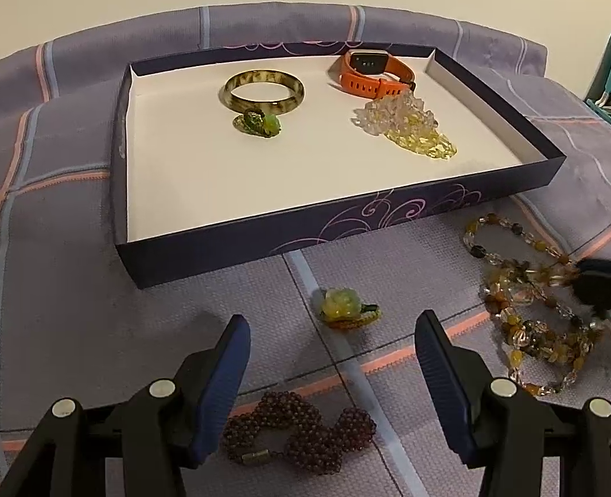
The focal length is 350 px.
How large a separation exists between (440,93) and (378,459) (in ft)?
1.034

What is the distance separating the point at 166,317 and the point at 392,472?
11.2cm

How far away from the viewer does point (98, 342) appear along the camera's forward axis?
0.130 metres

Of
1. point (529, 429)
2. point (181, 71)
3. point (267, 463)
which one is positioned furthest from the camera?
point (181, 71)

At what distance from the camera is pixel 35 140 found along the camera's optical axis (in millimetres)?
200

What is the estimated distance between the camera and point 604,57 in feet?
1.782

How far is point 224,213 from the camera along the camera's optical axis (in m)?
0.181

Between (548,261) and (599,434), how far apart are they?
0.164 m

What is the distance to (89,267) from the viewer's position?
15.0 cm

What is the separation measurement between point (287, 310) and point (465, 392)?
91mm

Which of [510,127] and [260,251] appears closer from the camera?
[260,251]

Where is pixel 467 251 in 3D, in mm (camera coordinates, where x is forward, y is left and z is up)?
(183, -91, -2)

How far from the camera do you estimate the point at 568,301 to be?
167mm

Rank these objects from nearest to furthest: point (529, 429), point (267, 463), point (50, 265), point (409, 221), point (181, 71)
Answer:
point (529, 429), point (267, 463), point (50, 265), point (409, 221), point (181, 71)

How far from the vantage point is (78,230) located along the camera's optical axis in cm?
16.2

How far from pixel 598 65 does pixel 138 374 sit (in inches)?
41.36

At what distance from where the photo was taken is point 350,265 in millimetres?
171

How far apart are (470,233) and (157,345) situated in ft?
0.576

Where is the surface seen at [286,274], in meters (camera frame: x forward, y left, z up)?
(0.164, 0.009, -0.012)

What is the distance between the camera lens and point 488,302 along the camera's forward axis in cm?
16.4

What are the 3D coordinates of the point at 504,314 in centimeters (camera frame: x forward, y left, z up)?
(15.8, -10.2, -3.5)

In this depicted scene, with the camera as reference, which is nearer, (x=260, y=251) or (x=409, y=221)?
(x=260, y=251)
